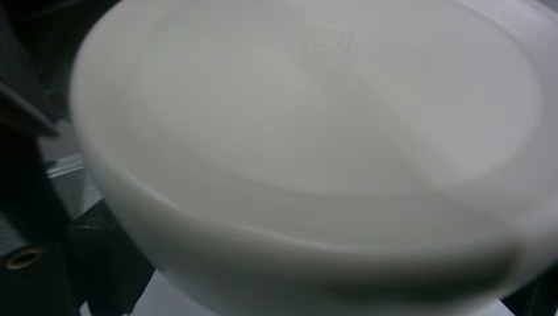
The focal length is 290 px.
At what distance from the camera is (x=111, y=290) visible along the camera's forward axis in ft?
0.236

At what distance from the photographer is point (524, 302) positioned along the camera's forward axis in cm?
7.2

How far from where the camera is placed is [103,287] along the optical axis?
7.1cm

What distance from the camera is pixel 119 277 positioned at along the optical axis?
72mm

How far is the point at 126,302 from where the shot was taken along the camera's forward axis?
0.076m

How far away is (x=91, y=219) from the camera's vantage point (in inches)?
2.65

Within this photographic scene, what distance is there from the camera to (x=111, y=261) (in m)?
0.069

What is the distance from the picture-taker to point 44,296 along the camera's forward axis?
55 millimetres

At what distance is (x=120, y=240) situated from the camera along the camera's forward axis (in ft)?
0.232
